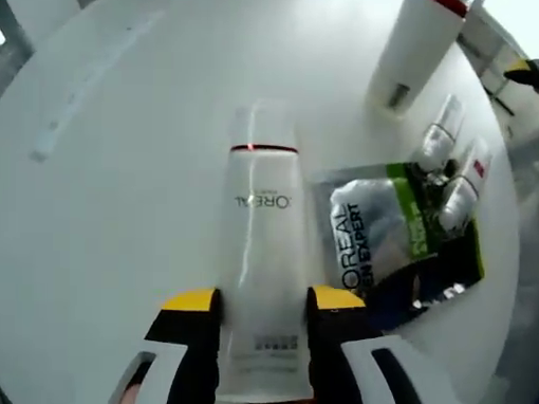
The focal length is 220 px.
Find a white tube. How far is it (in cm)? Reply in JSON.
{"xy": [264, 356], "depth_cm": 9.0}
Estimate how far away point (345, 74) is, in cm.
19.2
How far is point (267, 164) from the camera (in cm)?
12.6
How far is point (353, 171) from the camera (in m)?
0.153
